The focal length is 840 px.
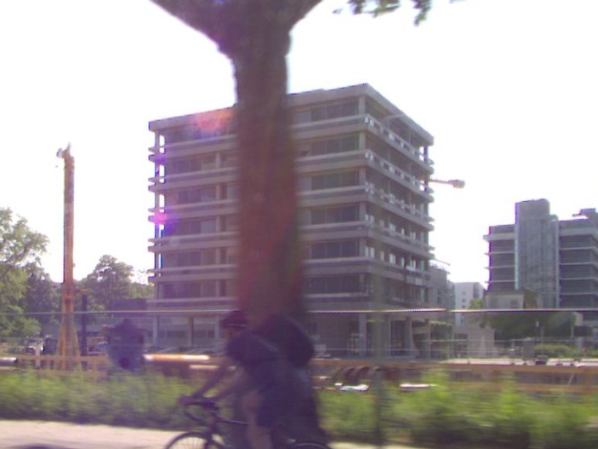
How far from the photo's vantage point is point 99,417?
12.9m

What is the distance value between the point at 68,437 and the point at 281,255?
15.4 feet

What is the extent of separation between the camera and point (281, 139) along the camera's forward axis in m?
8.85

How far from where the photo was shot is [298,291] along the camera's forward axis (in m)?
8.74

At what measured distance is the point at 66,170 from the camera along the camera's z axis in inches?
2554

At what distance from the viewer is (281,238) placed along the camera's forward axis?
8684 millimetres

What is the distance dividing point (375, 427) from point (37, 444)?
4551mm

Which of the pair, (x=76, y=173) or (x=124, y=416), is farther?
(x=76, y=173)

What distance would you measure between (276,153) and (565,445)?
5.21 m

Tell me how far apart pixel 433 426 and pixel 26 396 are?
6660 mm

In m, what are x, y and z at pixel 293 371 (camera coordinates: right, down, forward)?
(-0.05, 1.07, 6.44)

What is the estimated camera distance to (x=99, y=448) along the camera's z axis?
10061 mm

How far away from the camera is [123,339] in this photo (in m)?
23.6

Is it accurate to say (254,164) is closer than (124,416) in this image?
Yes

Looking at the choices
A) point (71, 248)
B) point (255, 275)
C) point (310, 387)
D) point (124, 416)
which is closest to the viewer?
point (310, 387)

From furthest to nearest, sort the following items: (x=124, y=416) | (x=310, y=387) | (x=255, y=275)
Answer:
(x=124, y=416) → (x=255, y=275) → (x=310, y=387)

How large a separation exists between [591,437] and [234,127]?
570 centimetres

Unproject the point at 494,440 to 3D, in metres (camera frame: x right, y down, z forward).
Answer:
(2.37, 2.62, 11.08)

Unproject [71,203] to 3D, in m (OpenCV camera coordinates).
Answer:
(-17.92, -1.83, 64.67)

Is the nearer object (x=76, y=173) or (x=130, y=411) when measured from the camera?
(x=130, y=411)

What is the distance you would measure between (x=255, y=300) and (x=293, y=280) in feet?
1.39

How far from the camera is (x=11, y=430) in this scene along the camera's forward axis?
11729 millimetres

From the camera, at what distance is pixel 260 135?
8.84 meters
